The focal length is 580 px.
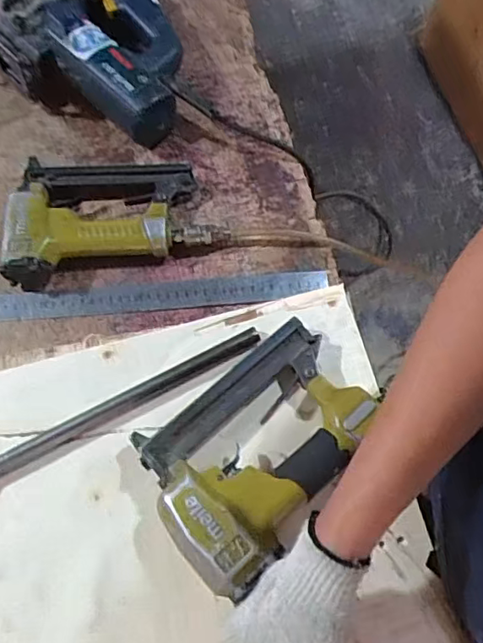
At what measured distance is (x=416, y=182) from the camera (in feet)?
4.777

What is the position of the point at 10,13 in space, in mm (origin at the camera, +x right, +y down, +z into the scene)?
(-249, -333, 637)

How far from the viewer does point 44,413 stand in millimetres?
541

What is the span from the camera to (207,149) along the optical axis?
652mm

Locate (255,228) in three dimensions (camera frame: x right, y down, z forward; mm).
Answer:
(15, -99, 616)

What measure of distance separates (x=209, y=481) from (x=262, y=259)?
0.247 metres

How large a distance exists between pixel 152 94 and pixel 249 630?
0.507m

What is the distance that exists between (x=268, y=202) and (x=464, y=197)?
3.134 feet

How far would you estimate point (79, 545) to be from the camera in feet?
1.618

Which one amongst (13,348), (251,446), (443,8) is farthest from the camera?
(443,8)

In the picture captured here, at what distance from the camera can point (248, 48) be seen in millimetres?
705

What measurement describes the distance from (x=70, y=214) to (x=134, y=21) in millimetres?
256

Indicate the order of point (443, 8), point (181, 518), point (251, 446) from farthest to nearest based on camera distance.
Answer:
point (443, 8)
point (251, 446)
point (181, 518)

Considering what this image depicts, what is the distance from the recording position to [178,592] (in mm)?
470

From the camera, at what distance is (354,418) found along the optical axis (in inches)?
18.82

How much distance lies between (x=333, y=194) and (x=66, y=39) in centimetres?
94.4

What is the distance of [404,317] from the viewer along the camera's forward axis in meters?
1.350

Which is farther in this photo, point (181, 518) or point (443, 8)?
point (443, 8)

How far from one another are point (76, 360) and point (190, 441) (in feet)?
0.460

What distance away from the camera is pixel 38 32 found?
2.085 feet

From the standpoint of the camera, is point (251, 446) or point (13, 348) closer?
point (251, 446)

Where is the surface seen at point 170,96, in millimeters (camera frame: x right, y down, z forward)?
(-76, -241, 628)

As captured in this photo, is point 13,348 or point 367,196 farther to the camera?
point 367,196
